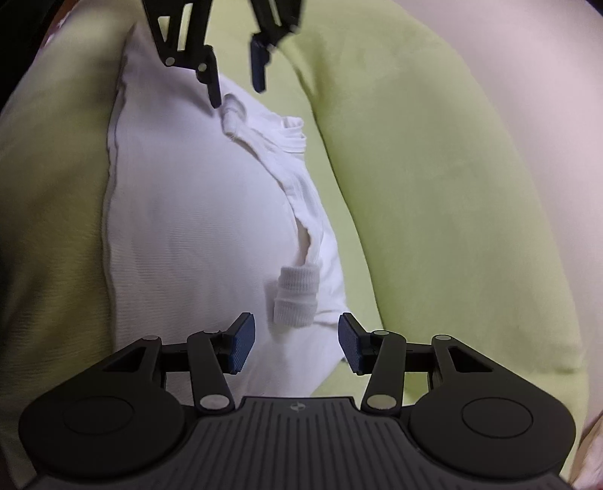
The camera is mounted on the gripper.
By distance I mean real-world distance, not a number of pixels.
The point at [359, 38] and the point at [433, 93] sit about 298 mm from each other.
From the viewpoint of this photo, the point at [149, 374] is 64 mm away.
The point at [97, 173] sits 116 mm from the camera.
